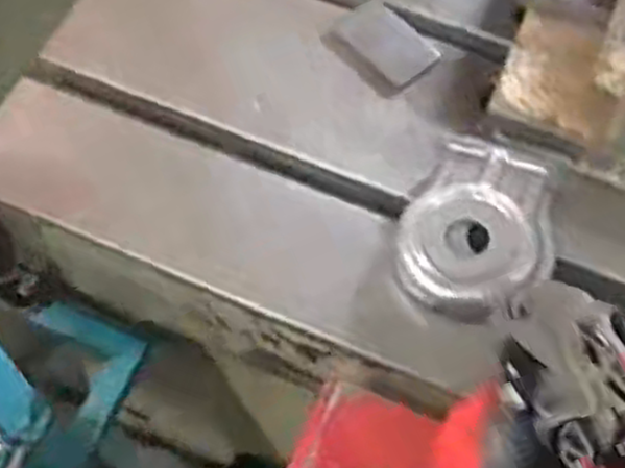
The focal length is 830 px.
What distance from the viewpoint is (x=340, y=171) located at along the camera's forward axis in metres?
0.66

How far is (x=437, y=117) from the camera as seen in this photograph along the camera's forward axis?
683mm

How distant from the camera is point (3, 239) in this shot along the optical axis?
0.69 meters

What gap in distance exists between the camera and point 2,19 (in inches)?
82.47

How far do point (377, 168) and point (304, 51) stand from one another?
123 mm

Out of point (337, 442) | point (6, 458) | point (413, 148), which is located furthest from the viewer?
point (413, 148)

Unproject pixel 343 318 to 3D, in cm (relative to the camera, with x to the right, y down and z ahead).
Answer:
(2.3, 6.1, 60.6)

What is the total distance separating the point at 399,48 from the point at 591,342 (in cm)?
35.0

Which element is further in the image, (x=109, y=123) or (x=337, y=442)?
(x=109, y=123)

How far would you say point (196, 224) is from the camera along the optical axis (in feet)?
2.04

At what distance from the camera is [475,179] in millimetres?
611

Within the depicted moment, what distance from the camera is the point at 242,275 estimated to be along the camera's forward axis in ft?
2.01

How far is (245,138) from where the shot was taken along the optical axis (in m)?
0.66

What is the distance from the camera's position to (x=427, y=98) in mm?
689

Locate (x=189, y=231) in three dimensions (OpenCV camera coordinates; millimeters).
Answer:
(-92, -2, 619)

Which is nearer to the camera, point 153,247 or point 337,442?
point 337,442

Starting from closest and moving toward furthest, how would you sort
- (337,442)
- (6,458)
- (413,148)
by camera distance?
1. (337,442)
2. (6,458)
3. (413,148)

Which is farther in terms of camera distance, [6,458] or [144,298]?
[144,298]

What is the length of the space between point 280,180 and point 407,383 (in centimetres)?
18.2

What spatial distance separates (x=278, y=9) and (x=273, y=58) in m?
0.05

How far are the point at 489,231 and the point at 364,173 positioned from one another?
0.12 metres

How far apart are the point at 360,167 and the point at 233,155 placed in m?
0.10

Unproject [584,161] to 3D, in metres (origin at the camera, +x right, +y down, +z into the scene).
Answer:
(0.213, -0.057, 0.656)
